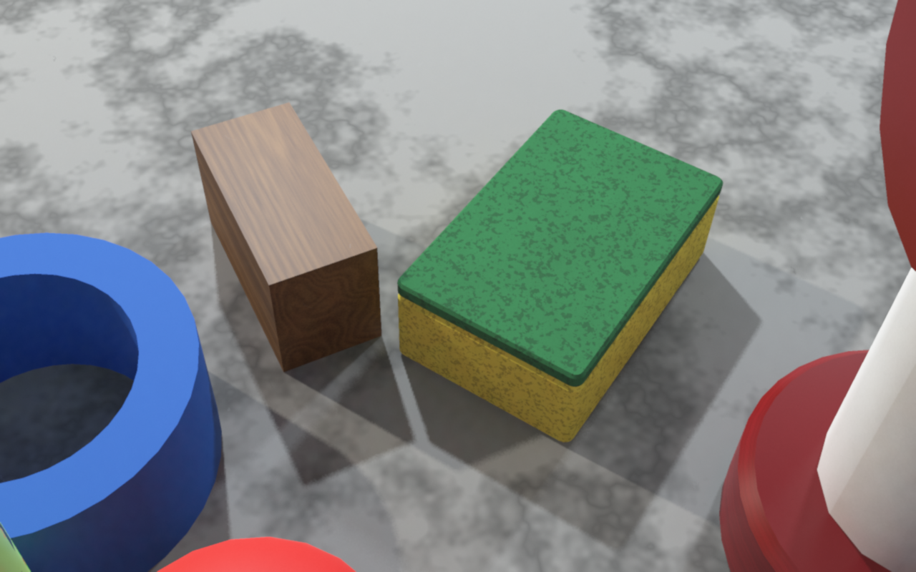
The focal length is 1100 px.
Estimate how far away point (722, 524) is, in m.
0.339
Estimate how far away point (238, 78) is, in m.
0.484
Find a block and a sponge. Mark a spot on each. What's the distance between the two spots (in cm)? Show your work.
Block: pixel (290, 235), depth ≈ 36.0 cm
Sponge: pixel (556, 271), depth ≈ 36.3 cm
Offset across the image ≈ 8.8 cm
Depth offset = 36.3 - 36.0 = 0.3 cm
Distance = √(offset across the image² + depth offset²) = √(8.8² + 0.3²) = 8.8 cm
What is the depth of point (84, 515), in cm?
29.4
